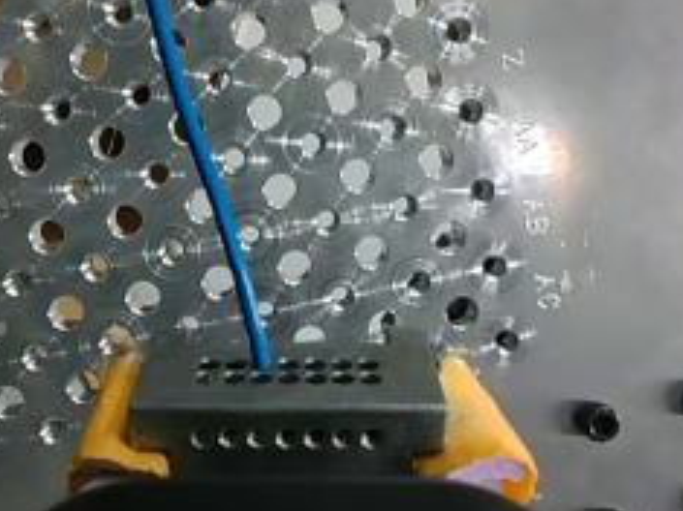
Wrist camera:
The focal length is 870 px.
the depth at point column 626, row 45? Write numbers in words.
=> twenty-two centimetres
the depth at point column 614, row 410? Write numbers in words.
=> twenty-three centimetres
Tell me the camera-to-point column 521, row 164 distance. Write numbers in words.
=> twenty-three centimetres
